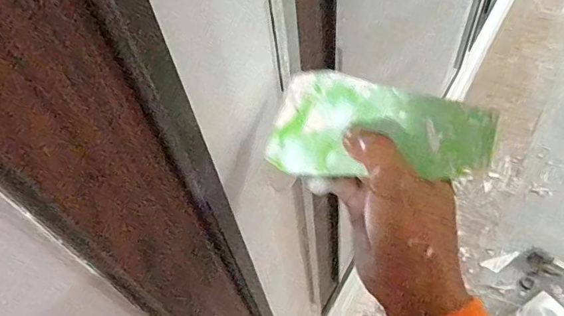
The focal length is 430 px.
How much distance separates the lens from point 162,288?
0.333 metres

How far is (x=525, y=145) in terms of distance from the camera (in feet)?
5.706

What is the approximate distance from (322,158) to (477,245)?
141.4cm

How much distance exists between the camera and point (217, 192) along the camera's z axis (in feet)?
1.069

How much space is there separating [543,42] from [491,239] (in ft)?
3.491

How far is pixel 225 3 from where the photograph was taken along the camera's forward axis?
25.7cm

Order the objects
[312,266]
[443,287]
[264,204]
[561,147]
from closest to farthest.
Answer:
1. [443,287]
2. [264,204]
3. [312,266]
4. [561,147]

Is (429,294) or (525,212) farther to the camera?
(525,212)

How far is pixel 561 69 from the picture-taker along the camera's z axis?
6.276 ft

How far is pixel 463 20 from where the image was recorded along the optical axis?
1130 millimetres

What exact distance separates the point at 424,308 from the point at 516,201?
1.565m

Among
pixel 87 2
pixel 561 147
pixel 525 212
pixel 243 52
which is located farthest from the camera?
pixel 561 147

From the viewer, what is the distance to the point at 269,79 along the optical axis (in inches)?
13.43

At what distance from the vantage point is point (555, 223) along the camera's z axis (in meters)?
1.519

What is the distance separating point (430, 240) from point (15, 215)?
0.208m

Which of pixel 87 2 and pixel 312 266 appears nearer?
pixel 87 2

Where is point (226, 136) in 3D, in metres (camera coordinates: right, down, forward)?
(-0.040, -0.016, 0.314)

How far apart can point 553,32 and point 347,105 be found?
221.9cm

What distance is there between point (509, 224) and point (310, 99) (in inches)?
58.07

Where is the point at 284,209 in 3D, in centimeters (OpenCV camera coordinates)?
(0.3, 5.7, 47.8)

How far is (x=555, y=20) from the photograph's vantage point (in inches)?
83.50

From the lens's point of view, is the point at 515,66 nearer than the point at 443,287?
No

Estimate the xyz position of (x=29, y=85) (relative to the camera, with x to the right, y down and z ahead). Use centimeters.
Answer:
(-10.0, -2.9, 17.2)
